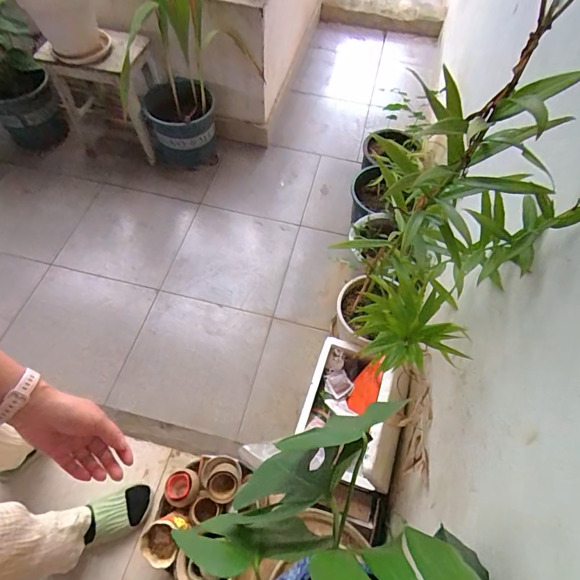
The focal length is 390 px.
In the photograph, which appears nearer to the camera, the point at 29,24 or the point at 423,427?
the point at 423,427

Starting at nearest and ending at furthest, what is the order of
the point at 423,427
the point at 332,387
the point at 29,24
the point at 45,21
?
the point at 423,427
the point at 332,387
the point at 45,21
the point at 29,24

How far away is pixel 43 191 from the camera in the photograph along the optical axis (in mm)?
1514

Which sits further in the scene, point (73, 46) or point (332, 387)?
point (73, 46)

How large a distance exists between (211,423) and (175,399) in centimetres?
13.2

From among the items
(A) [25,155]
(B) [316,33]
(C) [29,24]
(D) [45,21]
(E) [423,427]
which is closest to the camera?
(E) [423,427]

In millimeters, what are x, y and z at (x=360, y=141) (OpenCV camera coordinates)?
(279, -591, 1543)

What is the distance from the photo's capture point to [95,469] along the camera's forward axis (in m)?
0.473

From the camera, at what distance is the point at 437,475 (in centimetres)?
73.0

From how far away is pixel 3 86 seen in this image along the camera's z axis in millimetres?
1387

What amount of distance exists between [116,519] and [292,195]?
125.9cm

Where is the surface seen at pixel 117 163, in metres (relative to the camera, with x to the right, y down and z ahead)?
(-0.679, -0.499, 1.532)

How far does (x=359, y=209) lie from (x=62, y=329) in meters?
1.057

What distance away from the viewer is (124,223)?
1.503 m

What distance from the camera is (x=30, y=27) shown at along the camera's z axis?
1.310 m

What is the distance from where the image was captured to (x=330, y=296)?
4.095 ft

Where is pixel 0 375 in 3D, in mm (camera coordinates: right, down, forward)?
(-300, 89, 403)

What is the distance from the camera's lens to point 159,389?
3.793 ft

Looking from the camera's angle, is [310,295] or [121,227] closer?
[310,295]

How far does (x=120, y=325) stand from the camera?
125.1cm

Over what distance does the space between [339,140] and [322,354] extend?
959 mm

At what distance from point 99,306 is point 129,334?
0.490 ft

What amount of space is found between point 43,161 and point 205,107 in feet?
2.202
